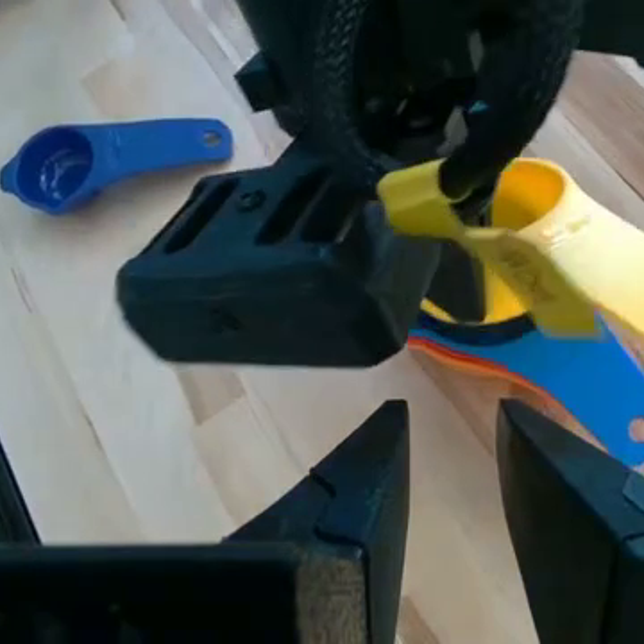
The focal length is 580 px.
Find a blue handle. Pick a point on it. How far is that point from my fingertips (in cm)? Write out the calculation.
Where the fingertips would meet: at (460, 424), depth ≈ 10.9 cm
Blue handle: at (74, 160), depth ≈ 34.9 cm
Forward = object depth - fingertip depth = 34.9 - 10.9 = 24.0 cm
Right of the fingertips ≈ -21.1 cm
Down from the fingertips ≈ -11.9 cm
Distance = sqrt(forward^2 + right^2 + down^2) = sqrt(24.0^2 + (-21.1)^2 + (-11.9)^2) = 34.1 cm
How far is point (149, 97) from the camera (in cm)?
36.9
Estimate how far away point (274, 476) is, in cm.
29.3
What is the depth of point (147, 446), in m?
0.31
